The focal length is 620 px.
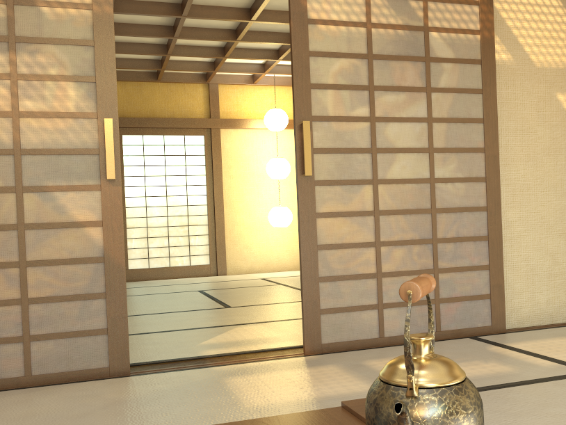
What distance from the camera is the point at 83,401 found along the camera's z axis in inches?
105

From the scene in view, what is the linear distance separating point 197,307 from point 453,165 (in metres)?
2.92

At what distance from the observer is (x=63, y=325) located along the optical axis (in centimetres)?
306

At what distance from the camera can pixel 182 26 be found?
7.14m

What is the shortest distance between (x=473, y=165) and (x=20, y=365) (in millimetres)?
2747

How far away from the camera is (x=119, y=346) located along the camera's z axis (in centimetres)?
312

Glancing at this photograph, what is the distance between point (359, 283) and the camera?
3510 mm

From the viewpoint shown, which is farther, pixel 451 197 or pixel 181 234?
pixel 181 234

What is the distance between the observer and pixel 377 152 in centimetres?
356

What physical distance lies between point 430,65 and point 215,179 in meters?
5.98

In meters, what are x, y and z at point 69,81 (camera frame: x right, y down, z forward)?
(-1.05, -0.64, 3.10)

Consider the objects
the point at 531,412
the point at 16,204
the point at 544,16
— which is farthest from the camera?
the point at 544,16

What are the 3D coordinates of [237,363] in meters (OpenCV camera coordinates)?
(-0.24, 0.80, 3.25)

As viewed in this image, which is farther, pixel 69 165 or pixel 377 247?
pixel 377 247

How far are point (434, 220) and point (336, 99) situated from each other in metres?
0.92

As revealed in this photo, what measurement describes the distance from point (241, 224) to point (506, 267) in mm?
5939

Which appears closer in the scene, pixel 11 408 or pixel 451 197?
pixel 11 408

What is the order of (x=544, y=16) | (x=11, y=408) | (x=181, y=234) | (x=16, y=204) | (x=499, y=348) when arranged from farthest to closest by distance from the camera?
(x=181, y=234) > (x=544, y=16) > (x=499, y=348) > (x=16, y=204) > (x=11, y=408)

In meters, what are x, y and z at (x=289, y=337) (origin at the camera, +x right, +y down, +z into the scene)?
(0.04, 0.80, 3.94)

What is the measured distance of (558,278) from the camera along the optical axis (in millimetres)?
4023

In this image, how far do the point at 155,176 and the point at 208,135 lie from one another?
1.00m

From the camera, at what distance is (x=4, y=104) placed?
3017mm

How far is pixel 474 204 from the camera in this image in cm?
374
